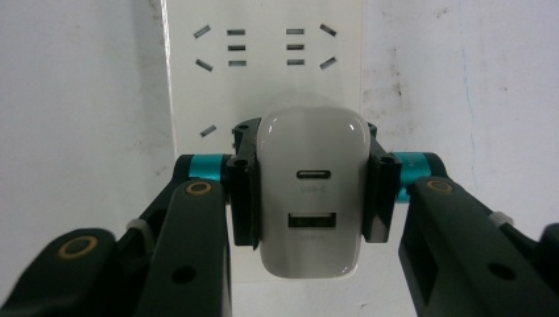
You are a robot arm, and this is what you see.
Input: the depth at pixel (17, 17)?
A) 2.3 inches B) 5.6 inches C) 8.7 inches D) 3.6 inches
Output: B
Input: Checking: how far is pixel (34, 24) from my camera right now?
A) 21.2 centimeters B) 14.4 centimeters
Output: B
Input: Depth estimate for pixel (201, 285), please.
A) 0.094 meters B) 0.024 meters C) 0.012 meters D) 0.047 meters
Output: D
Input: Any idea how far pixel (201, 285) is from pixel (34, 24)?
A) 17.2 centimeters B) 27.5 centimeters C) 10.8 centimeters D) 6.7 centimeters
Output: A
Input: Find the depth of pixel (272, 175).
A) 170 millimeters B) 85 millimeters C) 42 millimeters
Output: B
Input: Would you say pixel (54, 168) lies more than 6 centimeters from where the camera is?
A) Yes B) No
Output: A
